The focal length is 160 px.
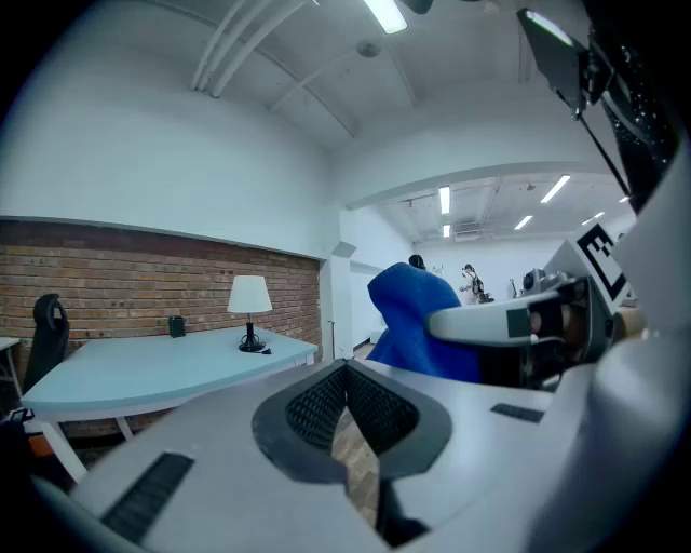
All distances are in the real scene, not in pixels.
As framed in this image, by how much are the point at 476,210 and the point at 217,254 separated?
5878 millimetres

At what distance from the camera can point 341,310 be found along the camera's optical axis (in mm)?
2073

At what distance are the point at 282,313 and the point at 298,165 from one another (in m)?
1.712

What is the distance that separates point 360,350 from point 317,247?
75.22 inches

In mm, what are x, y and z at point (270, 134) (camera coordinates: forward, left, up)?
(1342, 804, 1570)

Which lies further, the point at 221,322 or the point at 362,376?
the point at 221,322

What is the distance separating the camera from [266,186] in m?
1.339

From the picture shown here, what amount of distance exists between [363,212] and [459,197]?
8.537 ft

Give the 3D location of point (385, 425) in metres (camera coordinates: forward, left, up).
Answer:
(0.066, -0.021, -0.076)

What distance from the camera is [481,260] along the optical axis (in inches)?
188.93

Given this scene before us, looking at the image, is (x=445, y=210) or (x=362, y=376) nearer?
(x=362, y=376)

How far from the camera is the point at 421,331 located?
12.6 cm

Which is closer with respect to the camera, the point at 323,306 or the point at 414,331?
the point at 414,331

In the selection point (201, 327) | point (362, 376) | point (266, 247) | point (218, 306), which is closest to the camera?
point (362, 376)

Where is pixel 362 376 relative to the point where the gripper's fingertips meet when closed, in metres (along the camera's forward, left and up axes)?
(-0.022, -0.003, -0.005)

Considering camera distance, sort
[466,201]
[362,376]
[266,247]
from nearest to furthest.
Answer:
[362,376] → [266,247] → [466,201]

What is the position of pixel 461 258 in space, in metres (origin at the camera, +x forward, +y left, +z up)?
(5.151, -4.246, 0.712)

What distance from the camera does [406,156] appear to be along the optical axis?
1570 millimetres

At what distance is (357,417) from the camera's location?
0.285ft

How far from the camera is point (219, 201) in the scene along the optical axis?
3.253 ft

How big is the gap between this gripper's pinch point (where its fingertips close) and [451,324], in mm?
77

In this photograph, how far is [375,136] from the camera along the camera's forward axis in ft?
5.843

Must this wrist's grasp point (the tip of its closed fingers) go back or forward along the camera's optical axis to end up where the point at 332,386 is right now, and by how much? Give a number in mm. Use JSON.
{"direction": "back", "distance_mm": 22}

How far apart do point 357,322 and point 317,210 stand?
1888 mm

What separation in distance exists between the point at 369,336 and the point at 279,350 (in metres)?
2.604

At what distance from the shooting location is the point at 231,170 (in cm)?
105.0

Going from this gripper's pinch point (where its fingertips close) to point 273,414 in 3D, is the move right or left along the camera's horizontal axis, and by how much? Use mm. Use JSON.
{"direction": "left", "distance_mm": 35}
